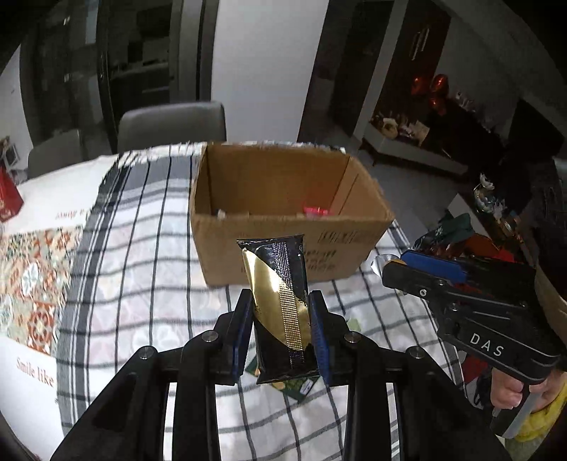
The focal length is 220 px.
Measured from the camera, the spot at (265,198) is 15 inches away.
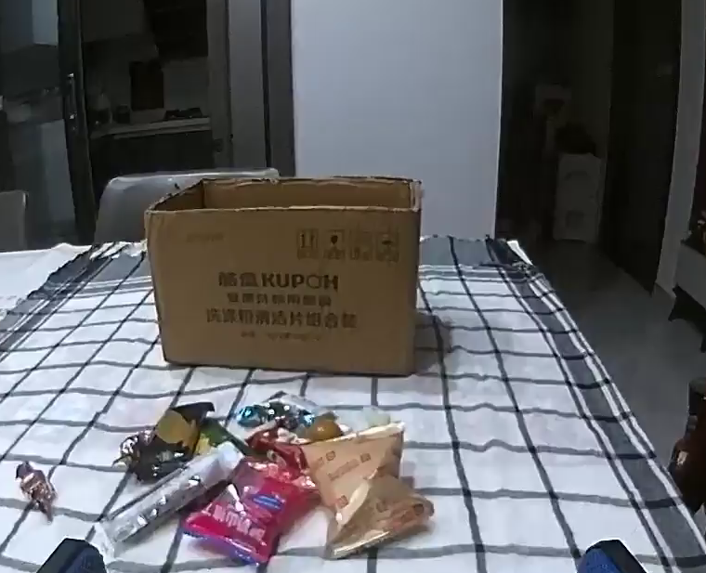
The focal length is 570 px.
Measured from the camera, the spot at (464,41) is 59 inches away.
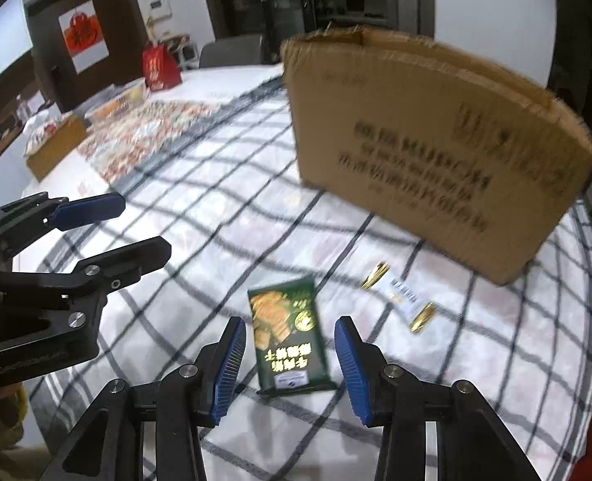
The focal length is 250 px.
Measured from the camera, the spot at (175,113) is 20 inches away.
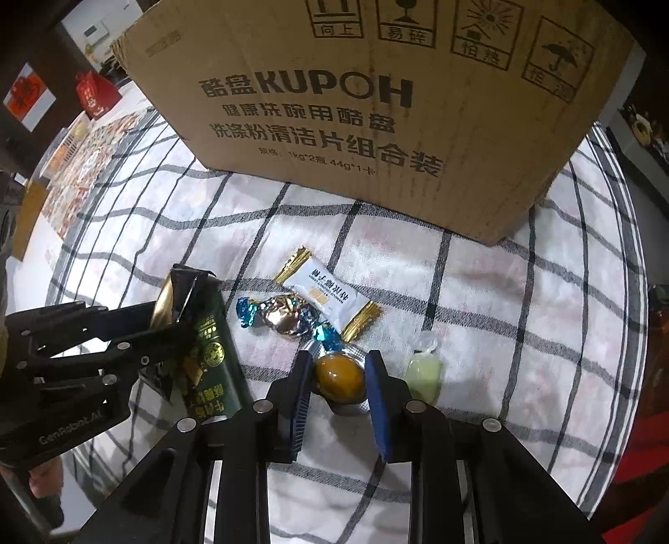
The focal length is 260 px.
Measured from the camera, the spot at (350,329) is 5 inches away.
